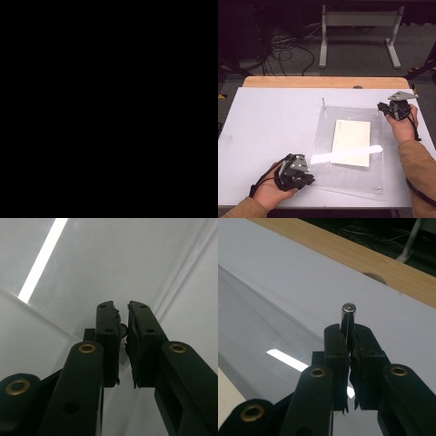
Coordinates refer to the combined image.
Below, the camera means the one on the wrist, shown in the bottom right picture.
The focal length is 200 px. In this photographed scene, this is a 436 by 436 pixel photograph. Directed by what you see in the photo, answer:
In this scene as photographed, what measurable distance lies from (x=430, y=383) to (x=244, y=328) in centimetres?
18.0

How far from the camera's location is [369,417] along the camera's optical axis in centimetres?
15.3

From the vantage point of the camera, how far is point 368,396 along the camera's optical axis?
0.077 m

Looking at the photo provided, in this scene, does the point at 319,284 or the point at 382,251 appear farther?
the point at 382,251

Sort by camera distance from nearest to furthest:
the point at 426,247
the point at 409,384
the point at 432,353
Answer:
the point at 409,384 < the point at 432,353 < the point at 426,247

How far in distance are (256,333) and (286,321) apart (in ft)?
0.103

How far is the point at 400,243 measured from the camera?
5.417ft

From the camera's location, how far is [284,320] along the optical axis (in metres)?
0.204

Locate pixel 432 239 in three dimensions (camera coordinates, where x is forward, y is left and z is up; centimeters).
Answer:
(174.7, -94.7, 78.5)

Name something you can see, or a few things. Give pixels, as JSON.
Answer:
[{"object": "upright steel pin", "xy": [348, 311]}]

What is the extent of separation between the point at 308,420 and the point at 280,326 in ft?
0.512

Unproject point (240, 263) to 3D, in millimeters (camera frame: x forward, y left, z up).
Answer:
(253, 111, 81)

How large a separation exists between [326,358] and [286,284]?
179 mm

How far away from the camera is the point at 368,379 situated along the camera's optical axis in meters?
0.076

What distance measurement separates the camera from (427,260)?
5.271 ft

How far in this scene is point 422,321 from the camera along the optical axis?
0.222 m

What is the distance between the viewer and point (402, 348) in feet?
0.646

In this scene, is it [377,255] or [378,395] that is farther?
[377,255]
